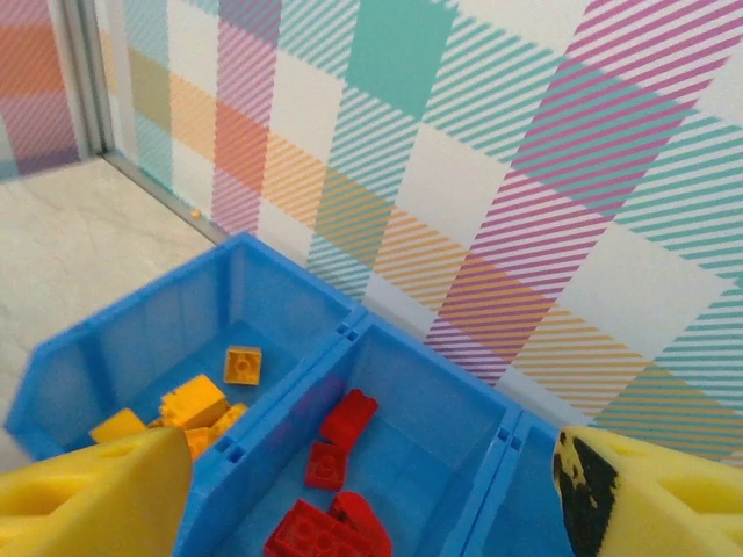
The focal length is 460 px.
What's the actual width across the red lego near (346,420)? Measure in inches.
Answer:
1.2 inches
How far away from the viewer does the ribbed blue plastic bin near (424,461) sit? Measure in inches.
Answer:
16.9 inches
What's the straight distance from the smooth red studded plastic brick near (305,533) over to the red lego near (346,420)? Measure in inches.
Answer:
3.9 inches
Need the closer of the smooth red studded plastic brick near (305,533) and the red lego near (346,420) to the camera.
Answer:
The smooth red studded plastic brick
